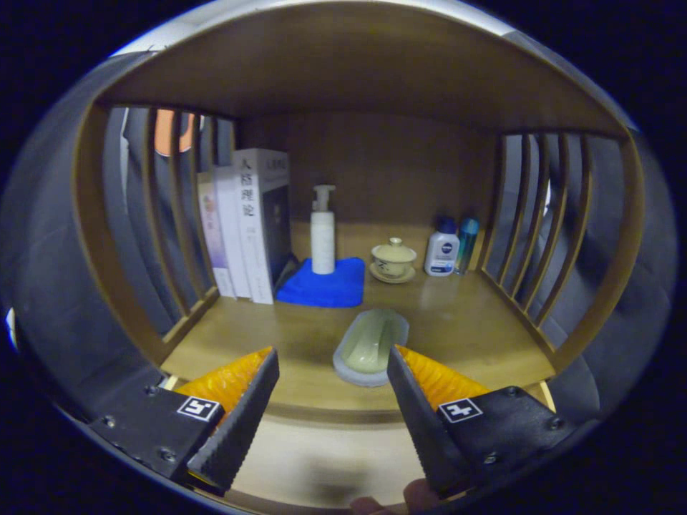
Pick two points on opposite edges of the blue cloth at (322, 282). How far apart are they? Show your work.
Actual span ≈ 12.8 cm
Edges: (286, 282), (363, 282)
Apparent span = 363 - 286 = 77 px
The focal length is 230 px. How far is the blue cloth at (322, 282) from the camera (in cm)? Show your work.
Depth = focal length × actual span / apparent span = 230 × 12.8 / 77 = 38.2 cm
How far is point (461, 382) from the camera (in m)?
0.089
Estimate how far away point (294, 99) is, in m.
0.259
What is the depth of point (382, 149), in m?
0.361
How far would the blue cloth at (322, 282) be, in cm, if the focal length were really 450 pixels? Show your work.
Depth = focal length × actual span / apparent span = 450 × 12.8 / 77 = 74.8 cm
